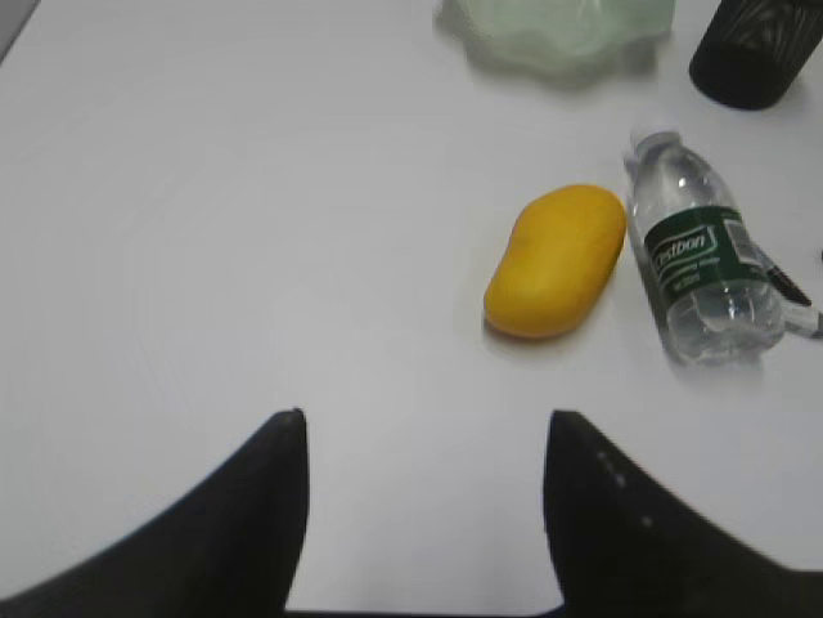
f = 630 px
> If the bottle at column 724, row 314 and the mango at column 563, row 247 traded places in a tray, with the bottle at column 724, row 314 moving to where the mango at column 563, row 247 is, which way in the image would the bottle at column 724, row 314 move, left or right?
A) right
B) left
B) left
> If a finger tracing straight across the picture must touch the mango at column 563, row 247 before the bottle at column 724, row 314, does it start from the left or right?
A) left
B) right
A) left
